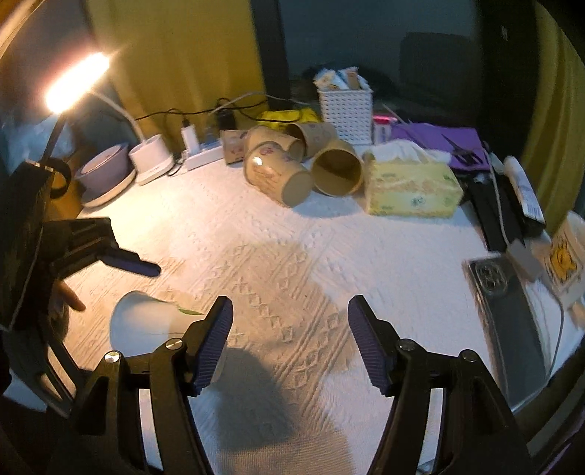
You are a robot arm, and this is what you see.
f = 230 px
Q1. Quick one: depth of pixel <206, 199>? Reply in plain English.
A1. Around 35.4 cm.

Q2. Pixel <321, 249> and pixel <227, 169>: how much farther off is the second one? Reply in plain English.
A2. Pixel <227, 169> is farther by 17.0 cm.

Q3. Which is the far one, pixel <232, 94> or pixel <386, 156>? Reply in plain English.
A3. The farther one is pixel <232, 94>.

Q4. Pixel <157, 111> and pixel <180, 330>: which one is nearer to the camera? Reply in plain English.
A4. Looks like pixel <180, 330>.

Q5. If you measured straight from pixel <321, 249> to pixel <386, 156> with a ruler, what would you get? Reply in plain English.
A5. Best guess: 14.4 cm.

Q6. what is distance between pixel <227, 169> and pixel <232, 94>
Reply in plain English.
A6. I'd say 18.0 cm.

